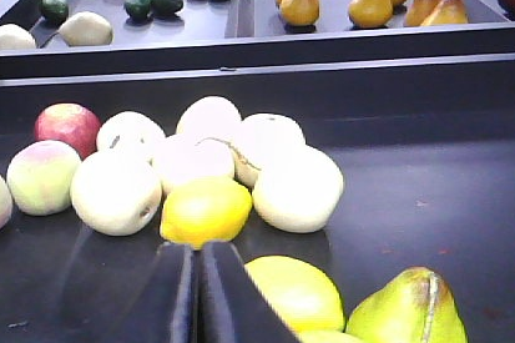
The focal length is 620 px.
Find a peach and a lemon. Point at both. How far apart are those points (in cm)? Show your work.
Peach: pixel (43, 176), depth ≈ 61.8 cm
Lemon: pixel (205, 210), depth ≈ 54.4 cm
Gap in the image plane ≈ 16.2 cm
Depth gap = 61.8 - 54.4 = 7.4 cm
Distance = sqrt(gap in the image plane^2 + depth gap^2) = sqrt(16.2^2 + 7.4^2) = 17.8 cm
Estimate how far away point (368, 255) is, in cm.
54.9
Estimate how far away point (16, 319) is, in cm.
50.8
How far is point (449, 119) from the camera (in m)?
0.781
